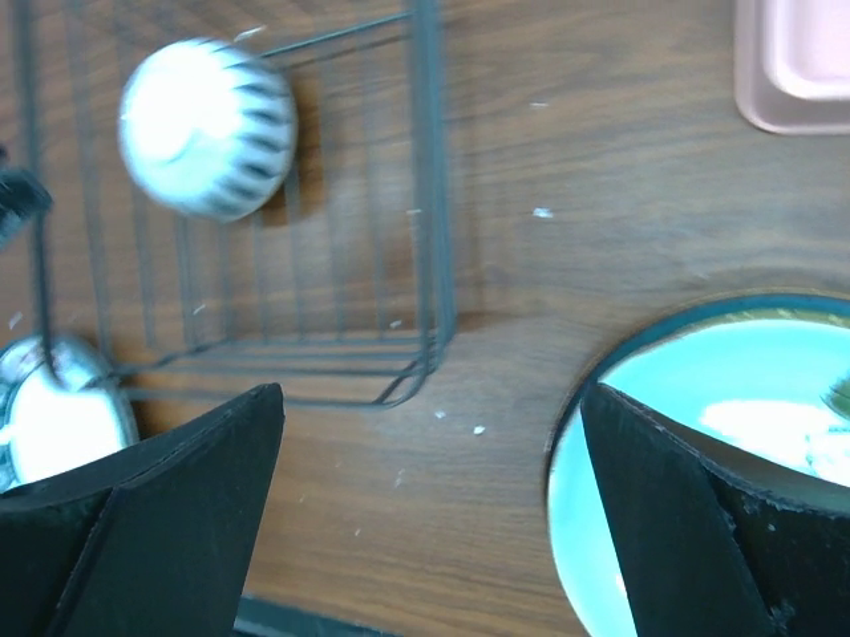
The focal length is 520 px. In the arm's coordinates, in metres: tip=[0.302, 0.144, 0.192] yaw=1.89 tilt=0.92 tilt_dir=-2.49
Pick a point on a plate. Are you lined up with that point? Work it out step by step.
Plate: at (741, 370)
Where the gripper would land if lowered vertically: (551, 350)
Error right in the image ≈ 0.094 m
Error up in the image ≈ -0.005 m
Image right, in the arm's axes = (cos(yaw), sin(yaw)) = (cos(1.89), sin(1.89)) = (-0.314, 0.949)
Image up, in the arm's axes = (-sin(yaw), cos(yaw)) = (-0.949, -0.314)
Move = error right × image right + error up × image up = 0.094 × (-0.314, 0.949) + (-0.005) × (-0.949, -0.314) = (-0.025, 0.091) m
Target = tip + move = (0.302, 0.144) + (-0.025, 0.091) = (0.277, 0.235) m
Distance to move = √((-0.025)² + 0.091²) = 0.094 m
Lined up (within 0.02 m)? 0.094 ≥ 0.02, so no
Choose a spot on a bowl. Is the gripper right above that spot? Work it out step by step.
Bowl: at (207, 118)
Where the gripper would land if lowered vertically: (551, 350)
Error right in the image ≈ -0.180 m
Error up in the image ≈ 0.134 m
Image right, in the arm's axes = (cos(yaw), sin(yaw)) = (cos(1.89), sin(1.89)) = (-0.314, 0.949)
Image up, in the arm's axes = (-sin(yaw), cos(yaw)) = (-0.949, -0.314)
Move = error right × image right + error up × image up = -0.180 × (-0.314, 0.949) + 0.134 × (-0.949, -0.314) = (-0.071, -0.213) m
Target = tip + move = (0.302, 0.144) + (-0.071, -0.213) = (0.231, -0.069) m
Distance to move = √((-0.071)² + (-0.213)²) = 0.225 m
Lined up (within 0.02 m)? 0.225 ≥ 0.02, so no
